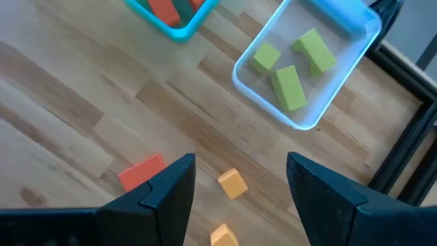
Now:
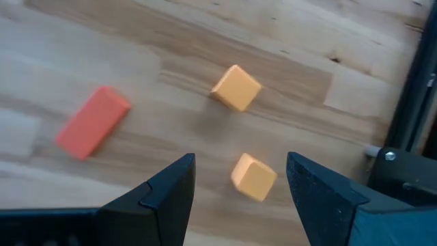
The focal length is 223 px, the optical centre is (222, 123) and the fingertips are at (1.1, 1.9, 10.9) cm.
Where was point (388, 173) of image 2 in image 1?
out of view
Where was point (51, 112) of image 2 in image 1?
[122, 157]
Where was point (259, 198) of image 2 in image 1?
out of view
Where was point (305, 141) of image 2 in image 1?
[267, 230]
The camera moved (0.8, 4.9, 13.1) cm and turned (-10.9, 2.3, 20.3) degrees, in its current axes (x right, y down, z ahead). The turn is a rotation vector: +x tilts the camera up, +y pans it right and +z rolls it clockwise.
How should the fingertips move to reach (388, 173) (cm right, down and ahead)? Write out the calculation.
Same point in image 1: out of view, so can't triangulate
Depth by eye ≈ 22.2 cm
Right of the camera ≈ 16.8 cm
Down from the camera ≈ 5.0 cm
From the fingertips = (right, down, depth) - fingertips = (16.8, 5.0, 22.2) - (1.1, 1.9, 10.9) = (15.7, 3.1, 11.3) cm
Would closing now pinch that exact spot? no
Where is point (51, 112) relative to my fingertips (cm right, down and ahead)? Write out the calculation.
Same point in image 1: (122, 157)
Lens distortion: small
With the camera's turn undone = (122, 157) rotated by (10.9, -2.3, -20.3) degrees = (125, 149)
Parallax in x = 125 - 51 = 74 px
Pixels from centre = 125 - 222 = -97 px
Depth = (focal length × move right - pixels from centre × move ahead) / parallax = (223 × 0.8 - (-97) × 13.1) / 74 = (178.4 - (-1270.7)) / 74 = 1449.1 / 74 = 19.6 cm
Right of the camera ≈ -15.3 cm
Down from the camera ≈ -1.0 cm
From the fingertips = (right, down, depth) - fingertips = (-15.3, -1.0, 19.6) - (1.1, 1.9, 10.9) = (-16.4, -2.9, 8.7) cm
Would closing now pinch that exact spot? no
